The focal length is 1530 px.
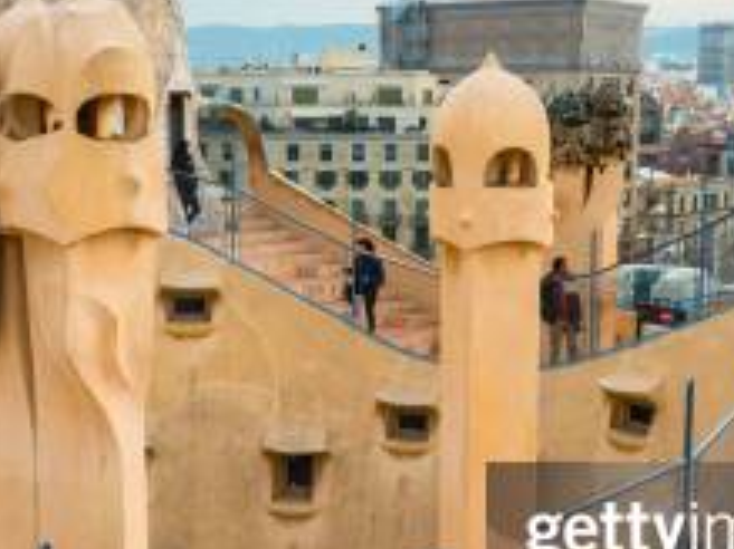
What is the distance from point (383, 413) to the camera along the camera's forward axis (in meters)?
20.4

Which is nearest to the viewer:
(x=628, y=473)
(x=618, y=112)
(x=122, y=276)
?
(x=122, y=276)

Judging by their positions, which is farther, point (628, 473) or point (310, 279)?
point (310, 279)

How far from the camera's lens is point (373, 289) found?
21.7m

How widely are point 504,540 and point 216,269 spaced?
8727 millimetres

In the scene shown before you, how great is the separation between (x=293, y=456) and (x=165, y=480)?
1.87 metres

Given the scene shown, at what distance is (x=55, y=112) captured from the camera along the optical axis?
372 inches

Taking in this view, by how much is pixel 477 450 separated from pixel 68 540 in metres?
4.33

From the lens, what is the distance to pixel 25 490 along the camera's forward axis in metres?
9.88

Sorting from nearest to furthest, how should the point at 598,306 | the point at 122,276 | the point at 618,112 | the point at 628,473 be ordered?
the point at 122,276, the point at 628,473, the point at 598,306, the point at 618,112

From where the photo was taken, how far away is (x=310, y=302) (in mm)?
20924

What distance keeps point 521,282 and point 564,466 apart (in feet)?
22.2

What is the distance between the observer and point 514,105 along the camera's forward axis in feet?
42.5

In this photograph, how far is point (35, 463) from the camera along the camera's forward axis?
9851 millimetres

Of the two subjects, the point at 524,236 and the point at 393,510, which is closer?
the point at 524,236

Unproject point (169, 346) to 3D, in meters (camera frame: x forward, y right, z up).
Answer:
(21.10, -2.76, -1.00)

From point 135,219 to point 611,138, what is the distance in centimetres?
1717

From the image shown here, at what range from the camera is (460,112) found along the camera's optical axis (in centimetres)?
1314

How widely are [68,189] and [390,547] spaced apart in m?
12.1

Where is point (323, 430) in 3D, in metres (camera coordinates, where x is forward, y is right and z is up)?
(20.71, -0.60, -2.12)

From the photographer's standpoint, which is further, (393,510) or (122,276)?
(393,510)

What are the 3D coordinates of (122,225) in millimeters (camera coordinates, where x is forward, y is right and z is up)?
(9540, -1539, 304)

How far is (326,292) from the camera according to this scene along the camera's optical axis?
2413 cm
